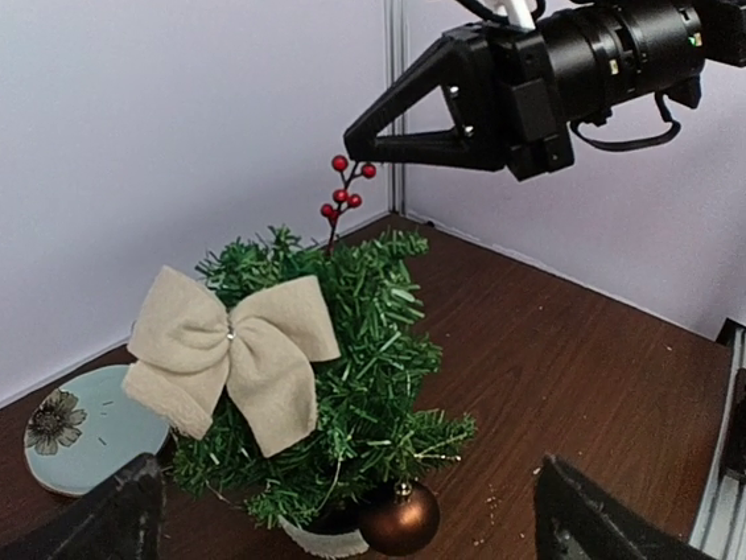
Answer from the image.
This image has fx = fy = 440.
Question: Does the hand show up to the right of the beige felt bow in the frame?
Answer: Yes

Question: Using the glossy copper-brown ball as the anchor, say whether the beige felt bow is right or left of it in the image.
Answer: left

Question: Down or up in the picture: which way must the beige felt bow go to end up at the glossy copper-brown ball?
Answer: down

